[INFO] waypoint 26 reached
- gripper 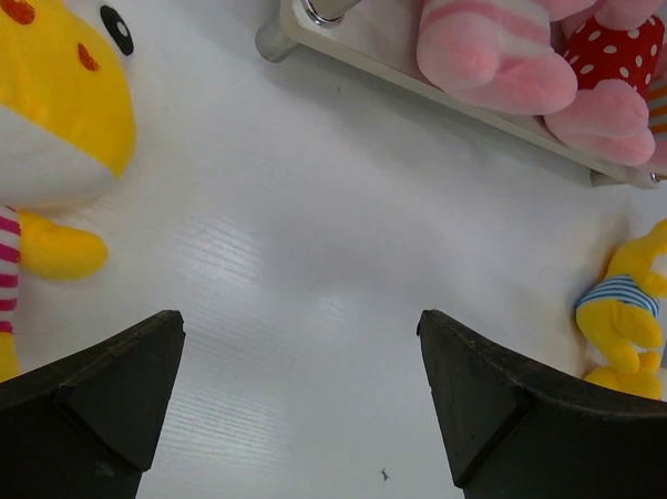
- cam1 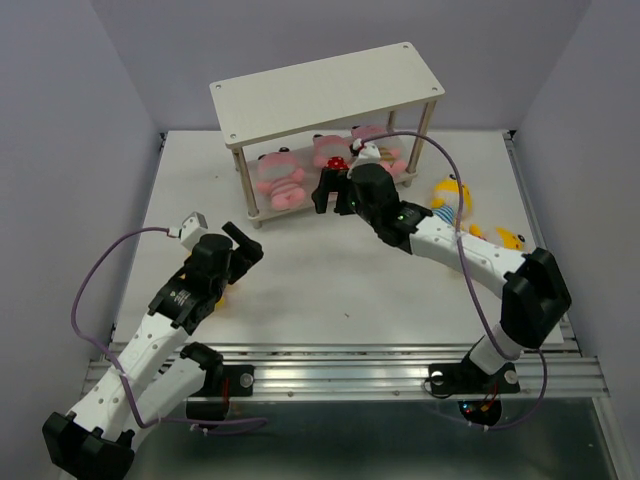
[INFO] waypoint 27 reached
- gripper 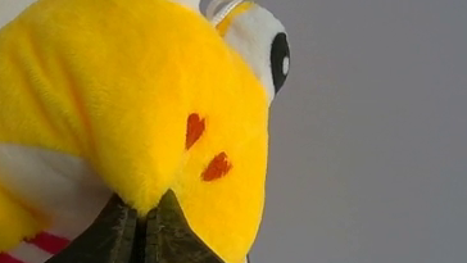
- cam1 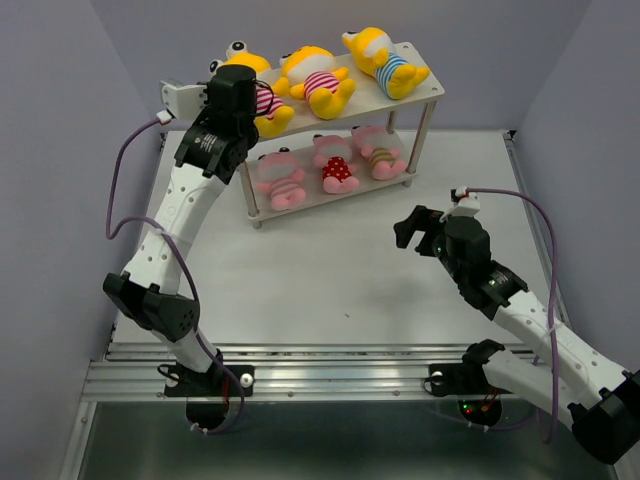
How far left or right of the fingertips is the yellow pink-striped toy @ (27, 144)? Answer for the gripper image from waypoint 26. 106mm left or so.
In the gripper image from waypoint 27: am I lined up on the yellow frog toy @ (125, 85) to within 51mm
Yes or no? yes
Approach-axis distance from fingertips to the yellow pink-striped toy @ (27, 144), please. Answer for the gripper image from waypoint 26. Approximately 61mm.
